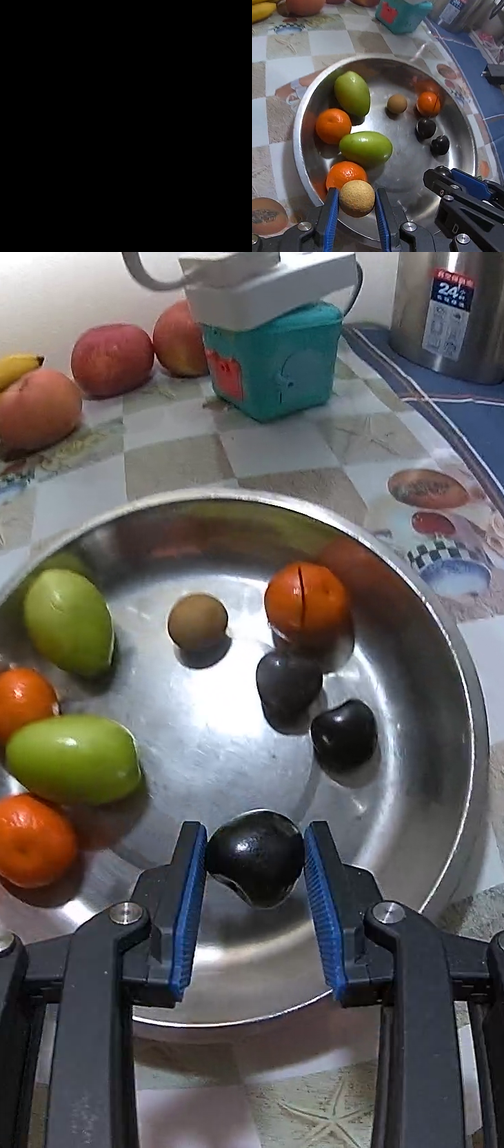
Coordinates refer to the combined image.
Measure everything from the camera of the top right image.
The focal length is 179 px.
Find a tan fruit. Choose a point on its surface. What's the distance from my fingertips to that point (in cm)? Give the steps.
Where the fingertips would meet: at (354, 192), depth ≈ 13.1 cm
Tan fruit: at (356, 198), depth ≈ 10.5 cm
Ahead = object depth - fingertip depth = 10.5 - 13.1 = -2.6 cm
Right of the fingertips ≈ 0.2 cm
Down from the fingertips ≈ -0.3 cm
Distance = sqrt(ahead^2 + right^2 + down^2) = sqrt((-2.6)^2 + 0.2^2 + (-0.3)^2) = 2.6 cm
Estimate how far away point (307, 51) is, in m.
0.229
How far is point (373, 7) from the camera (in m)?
0.317
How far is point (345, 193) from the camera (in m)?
0.109
